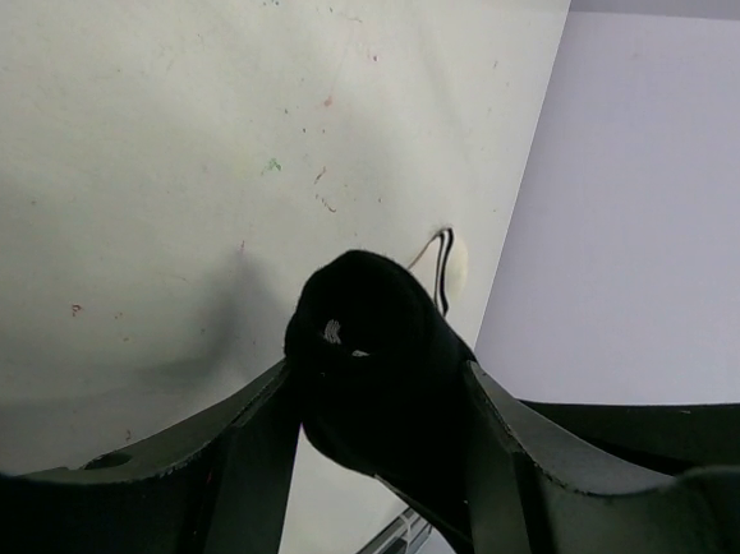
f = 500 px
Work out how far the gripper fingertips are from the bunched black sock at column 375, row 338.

Roughly 2.0cm.

